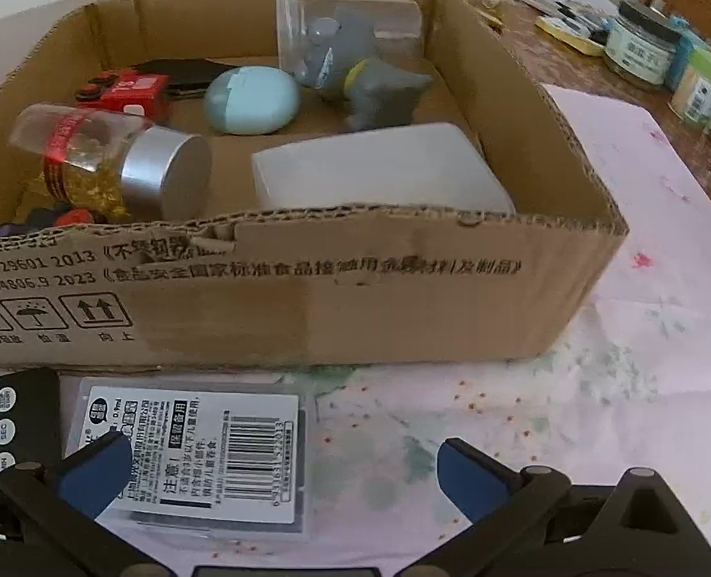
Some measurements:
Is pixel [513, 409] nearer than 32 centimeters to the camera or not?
yes

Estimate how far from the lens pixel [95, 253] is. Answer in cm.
approximately 11.0 centimeters

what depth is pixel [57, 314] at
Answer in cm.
approximately 12.9 centimeters

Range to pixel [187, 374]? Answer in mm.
approximately 167 millimeters

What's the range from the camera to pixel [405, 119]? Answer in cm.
approximately 23.7 centimeters

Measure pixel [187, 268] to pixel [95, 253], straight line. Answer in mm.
approximately 25 millimeters

